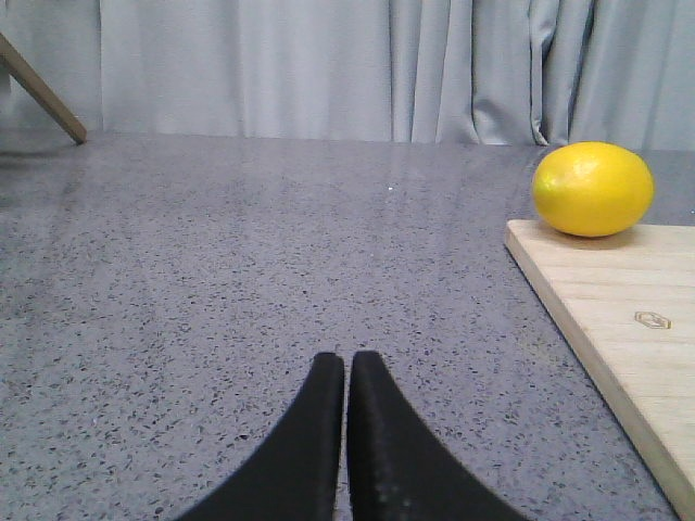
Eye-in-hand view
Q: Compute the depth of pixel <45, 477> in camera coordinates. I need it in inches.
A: 8 in
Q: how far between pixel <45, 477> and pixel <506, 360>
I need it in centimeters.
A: 21 cm
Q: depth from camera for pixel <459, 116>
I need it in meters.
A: 0.70 m
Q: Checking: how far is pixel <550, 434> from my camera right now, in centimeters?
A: 23 cm
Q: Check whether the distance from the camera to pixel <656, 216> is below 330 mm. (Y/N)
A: N
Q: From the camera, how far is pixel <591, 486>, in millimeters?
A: 203 mm
